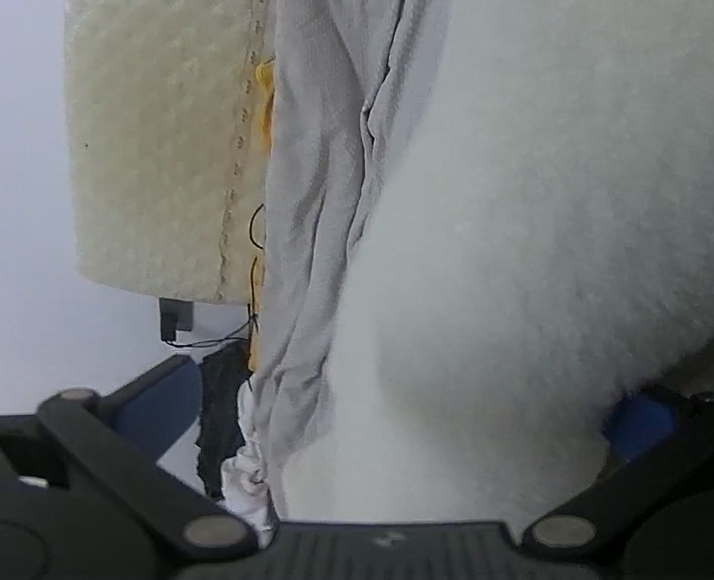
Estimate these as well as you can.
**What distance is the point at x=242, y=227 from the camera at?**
123.5 cm

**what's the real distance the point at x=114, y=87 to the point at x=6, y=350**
99.4 cm

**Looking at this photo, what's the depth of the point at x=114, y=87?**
101.7 cm

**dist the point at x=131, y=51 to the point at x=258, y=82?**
25.0 cm

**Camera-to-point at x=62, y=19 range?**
92.2 cm

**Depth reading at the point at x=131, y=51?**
97.0 cm

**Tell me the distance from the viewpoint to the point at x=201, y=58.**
98.5 cm

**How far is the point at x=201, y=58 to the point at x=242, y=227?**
37.9 cm

